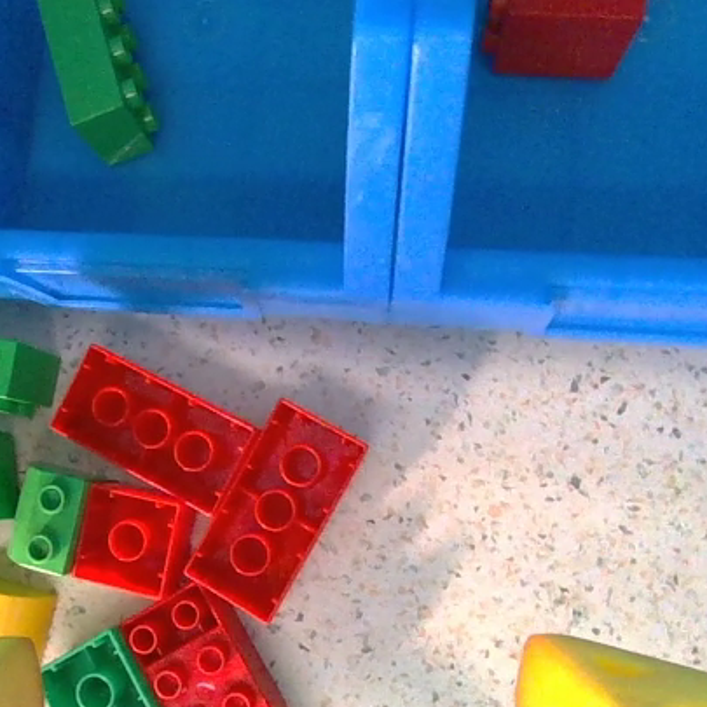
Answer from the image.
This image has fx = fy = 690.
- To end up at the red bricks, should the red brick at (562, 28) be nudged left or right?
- Left
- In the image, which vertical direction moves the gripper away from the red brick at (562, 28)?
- Down
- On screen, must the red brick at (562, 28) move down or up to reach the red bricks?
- Down
